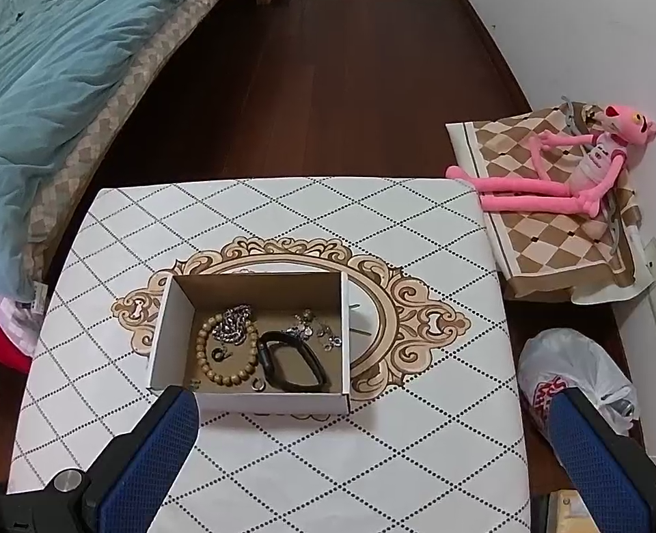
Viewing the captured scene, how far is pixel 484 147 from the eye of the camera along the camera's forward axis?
0.900 m

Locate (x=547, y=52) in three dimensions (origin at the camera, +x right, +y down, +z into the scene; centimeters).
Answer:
(65.5, -66.2, 104.3)

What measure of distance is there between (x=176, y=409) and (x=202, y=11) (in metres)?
1.380

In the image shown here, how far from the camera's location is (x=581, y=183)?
744 mm

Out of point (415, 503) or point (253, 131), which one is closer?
point (415, 503)

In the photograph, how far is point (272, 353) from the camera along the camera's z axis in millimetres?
431

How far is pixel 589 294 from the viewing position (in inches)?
28.06

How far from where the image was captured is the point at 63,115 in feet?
2.015

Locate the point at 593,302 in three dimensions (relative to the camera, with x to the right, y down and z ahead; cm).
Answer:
(52.1, 7.1, 71.3)

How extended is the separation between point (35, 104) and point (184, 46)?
1.481m

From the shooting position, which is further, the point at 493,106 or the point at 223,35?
the point at 223,35

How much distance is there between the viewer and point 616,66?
697 millimetres

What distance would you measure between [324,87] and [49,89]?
107.1 centimetres

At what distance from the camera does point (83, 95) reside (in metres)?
0.656

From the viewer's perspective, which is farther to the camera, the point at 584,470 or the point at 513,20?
the point at 513,20

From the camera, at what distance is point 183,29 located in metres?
1.033

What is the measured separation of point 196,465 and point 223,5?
248.9cm

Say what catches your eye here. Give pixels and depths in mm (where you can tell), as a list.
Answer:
- plastic bag [577, 372]: 679 mm
- black wristband [294, 365]: 422 mm
- open cardboard box [167, 331]: 392 mm
- pink plush toy [572, 173]: 774 mm
- small ring [260, 385]
- small table [305, 489]: 353 mm
